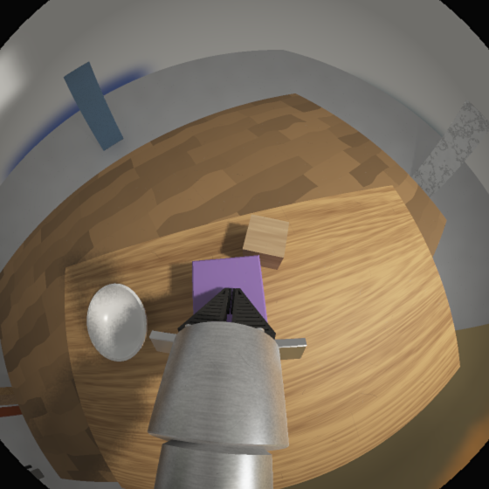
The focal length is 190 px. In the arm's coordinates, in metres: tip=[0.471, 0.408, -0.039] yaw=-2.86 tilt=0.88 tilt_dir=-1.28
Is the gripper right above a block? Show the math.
Block: at (230, 277)
Spot straight below the gripper: (233, 291)
Gap right in the picture: about -0.002 m
Gap up in the picture: about 0.012 m
Picture right, in the arm's axes = (cos(yaw), sin(yaw)) = (cos(-2.86), sin(-2.86)) = (-0.961, -0.278)
Picture up, in the arm's axes = (-sin(yaw), cos(yaw)) = (0.278, -0.961)
Move = gap right * picture right + gap up * picture up = -0.002 * (-0.961, -0.278) + 0.012 * (0.278, -0.961) = (0.005, -0.011) m
Target = tip + move = (0.471, 0.408) + (0.005, -0.011) = (0.476, 0.397) m
Distance to move = sqrt(0.005^2 + (-0.011)^2) = 0.012 m
Lined up (within 0.02 m)? 0.012 < 0.02, so yes
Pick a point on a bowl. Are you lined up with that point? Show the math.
Bowl: at (117, 322)
Spot straight below the gripper: (233, 291)
Gap right in the picture: about -0.144 m
Gap up in the picture: about -0.042 m
Picture right, in the arm's axes = (cos(yaw), sin(yaw)) = (cos(-2.86), sin(-2.86)) = (-0.961, -0.278)
Picture up, in the arm's axes = (-sin(yaw), cos(yaw)) = (0.278, -0.961)
Move = gap right * picture right + gap up * picture up = -0.144 * (-0.961, -0.278) + (-0.042) * (0.278, -0.961) = (0.127, 0.080) m
Target = tip + move = (0.471, 0.408) + (0.127, 0.080) = (0.598, 0.488) m
Distance to move = sqrt(0.127^2 + 0.080^2) = 0.150 m
Lined up (within 0.02 m)? 0.150 >= 0.02, so no
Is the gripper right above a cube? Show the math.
Cube: at (266, 240)
Spot straight below the gripper: (233, 291)
Gap right in the picture: about 0.030 m
Gap up in the picture: about 0.055 m
Picture right, in the arm's axes = (cos(yaw), sin(yaw)) = (cos(-2.86), sin(-2.86)) = (-0.961, -0.278)
Picture up, in the arm's axes = (-sin(yaw), cos(yaw)) = (0.278, -0.961)
Move = gap right * picture right + gap up * picture up = 0.030 * (-0.961, -0.278) + 0.055 * (0.278, -0.961) = (-0.014, -0.061) m
Target = tip + move = (0.471, 0.408) + (-0.014, -0.061) = (0.457, 0.347) m
Distance to move = sqrt((-0.014)^2 + (-0.061)^2) = 0.063 m
Lined up (within 0.02 m)? 0.063 >= 0.02, so no
